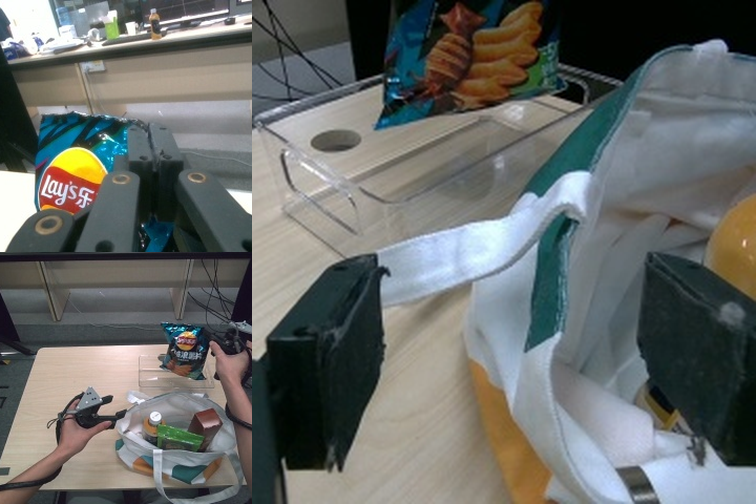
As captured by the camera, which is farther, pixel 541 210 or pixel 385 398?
pixel 385 398

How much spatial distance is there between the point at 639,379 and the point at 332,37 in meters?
1.78

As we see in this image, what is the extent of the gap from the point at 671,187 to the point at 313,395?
0.29 metres

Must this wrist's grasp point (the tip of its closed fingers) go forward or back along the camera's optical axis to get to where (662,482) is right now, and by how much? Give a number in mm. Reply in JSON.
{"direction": "forward", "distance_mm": 37}

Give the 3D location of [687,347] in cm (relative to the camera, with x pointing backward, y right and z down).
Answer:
(-8.5, 3.3, 1.8)

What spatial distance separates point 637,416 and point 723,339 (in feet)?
0.41

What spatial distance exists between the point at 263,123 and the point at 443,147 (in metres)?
0.18

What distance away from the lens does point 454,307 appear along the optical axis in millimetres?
289

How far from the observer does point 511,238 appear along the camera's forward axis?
163 millimetres

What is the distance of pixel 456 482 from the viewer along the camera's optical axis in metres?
0.21

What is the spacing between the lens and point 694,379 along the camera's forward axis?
8.4 cm

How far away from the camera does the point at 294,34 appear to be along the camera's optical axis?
151.4cm

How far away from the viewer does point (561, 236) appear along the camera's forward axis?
0.15 m

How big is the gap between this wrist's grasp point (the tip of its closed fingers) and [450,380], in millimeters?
152

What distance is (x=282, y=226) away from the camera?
0.34 m

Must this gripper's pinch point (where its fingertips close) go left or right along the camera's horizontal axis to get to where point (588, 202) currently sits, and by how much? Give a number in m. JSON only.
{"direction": "right", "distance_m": 0.025}

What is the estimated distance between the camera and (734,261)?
149 mm

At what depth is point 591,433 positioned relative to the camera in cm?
18.3

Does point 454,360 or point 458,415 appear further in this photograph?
point 454,360

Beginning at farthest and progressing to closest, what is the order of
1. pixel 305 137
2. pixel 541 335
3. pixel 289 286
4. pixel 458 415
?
pixel 305 137
pixel 289 286
pixel 458 415
pixel 541 335

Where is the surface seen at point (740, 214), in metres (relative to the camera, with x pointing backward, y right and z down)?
(-0.154, 0.078, -0.012)

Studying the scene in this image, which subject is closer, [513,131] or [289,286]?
[289,286]

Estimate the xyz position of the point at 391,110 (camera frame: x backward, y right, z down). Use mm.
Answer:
(-331, -83, -104)

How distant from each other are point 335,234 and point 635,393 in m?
0.23

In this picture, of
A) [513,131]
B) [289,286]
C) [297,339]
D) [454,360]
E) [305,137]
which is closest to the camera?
[297,339]

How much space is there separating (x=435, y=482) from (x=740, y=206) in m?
0.17

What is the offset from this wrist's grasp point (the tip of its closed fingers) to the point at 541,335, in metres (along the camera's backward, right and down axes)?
(-0.012, 0.007, 0.015)
